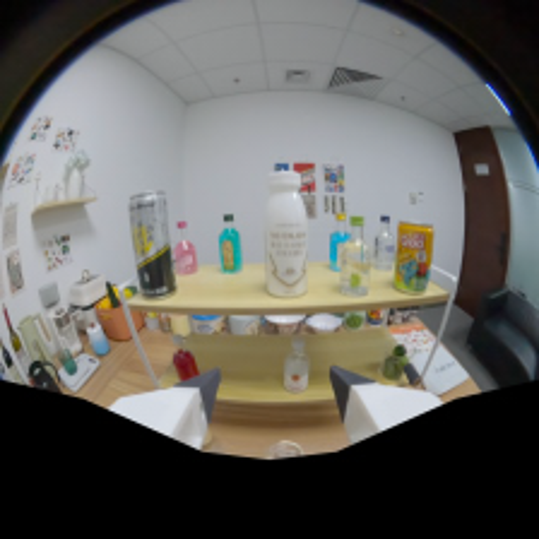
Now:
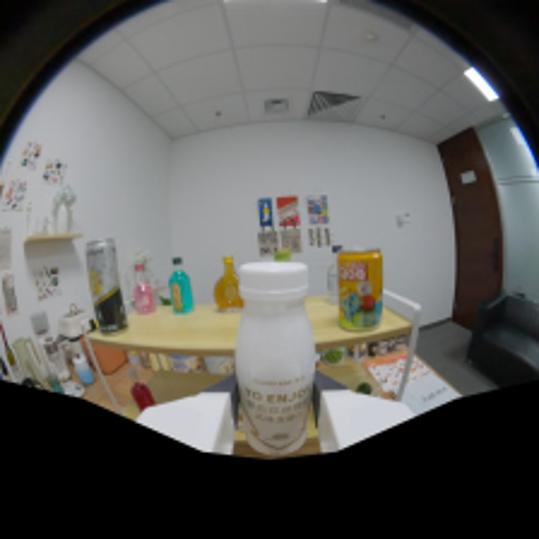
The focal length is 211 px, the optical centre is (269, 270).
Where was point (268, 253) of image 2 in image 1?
hidden
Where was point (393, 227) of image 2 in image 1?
[406, 204]
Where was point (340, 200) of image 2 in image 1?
[357, 172]
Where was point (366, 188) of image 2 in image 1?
[383, 163]
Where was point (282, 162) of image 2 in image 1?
[301, 129]
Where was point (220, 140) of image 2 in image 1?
[237, 105]
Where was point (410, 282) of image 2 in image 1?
hidden
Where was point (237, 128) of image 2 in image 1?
[254, 94]
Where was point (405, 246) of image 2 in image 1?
hidden
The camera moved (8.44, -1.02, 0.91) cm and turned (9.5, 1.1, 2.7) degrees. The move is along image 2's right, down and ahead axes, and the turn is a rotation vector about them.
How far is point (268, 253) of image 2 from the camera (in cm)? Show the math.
Match in image 1: hidden, so can't triangulate
Depth: about 204.3 cm
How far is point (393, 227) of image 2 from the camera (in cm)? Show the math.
Match in image 1: (406, 204)
Lens distortion: too large to triangulate
Depth: about 198.5 cm
